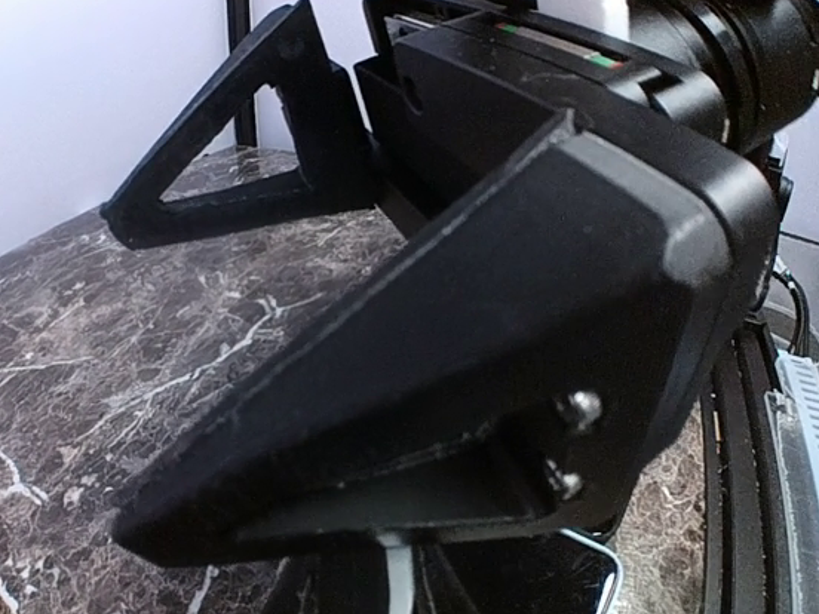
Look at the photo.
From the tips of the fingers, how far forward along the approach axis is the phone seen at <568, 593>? Around 5.4 cm to go.
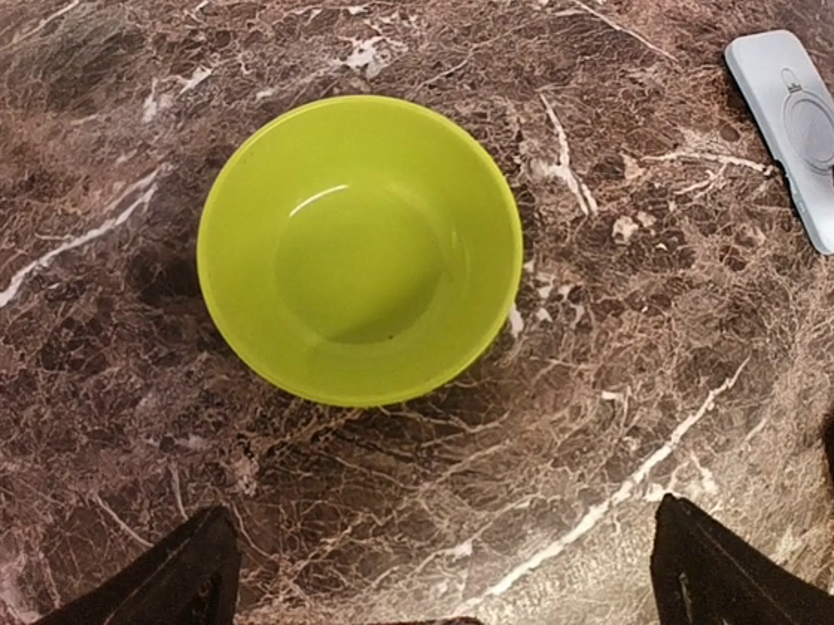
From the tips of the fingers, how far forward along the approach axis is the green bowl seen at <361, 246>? Around 13.2 cm to go.
